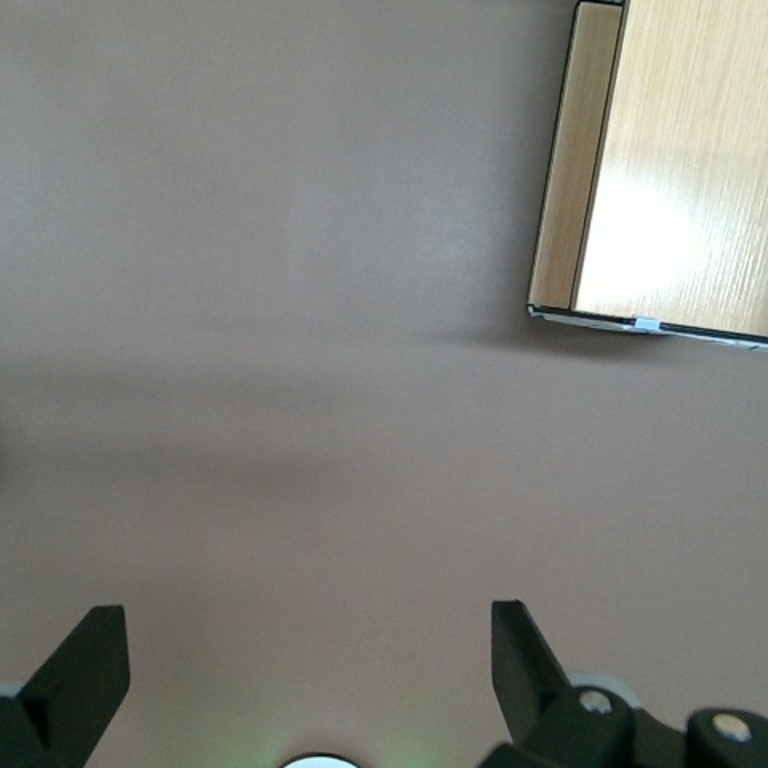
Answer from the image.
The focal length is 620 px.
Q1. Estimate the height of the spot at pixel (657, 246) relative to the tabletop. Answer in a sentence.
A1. Its height is 15.9 cm.

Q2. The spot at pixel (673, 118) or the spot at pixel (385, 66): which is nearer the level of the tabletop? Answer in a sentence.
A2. The spot at pixel (385, 66) is lower.

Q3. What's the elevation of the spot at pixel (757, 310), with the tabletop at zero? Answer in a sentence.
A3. Its height is 15.6 cm.

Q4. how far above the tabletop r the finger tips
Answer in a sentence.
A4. I'd estimate 50.4 cm.

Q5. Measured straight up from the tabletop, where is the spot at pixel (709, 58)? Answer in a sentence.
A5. It's 15.9 cm up.

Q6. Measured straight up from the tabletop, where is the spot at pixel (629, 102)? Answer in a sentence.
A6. Its height is 16.0 cm.

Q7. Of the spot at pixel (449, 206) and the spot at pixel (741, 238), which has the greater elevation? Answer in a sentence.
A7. It's the spot at pixel (741, 238).

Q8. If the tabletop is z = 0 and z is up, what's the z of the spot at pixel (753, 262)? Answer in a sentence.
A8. Its height is 15.7 cm.

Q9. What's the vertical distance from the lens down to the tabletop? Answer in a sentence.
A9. The camera is at 64.9 cm.

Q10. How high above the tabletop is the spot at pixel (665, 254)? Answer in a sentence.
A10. Its height is 15.9 cm.

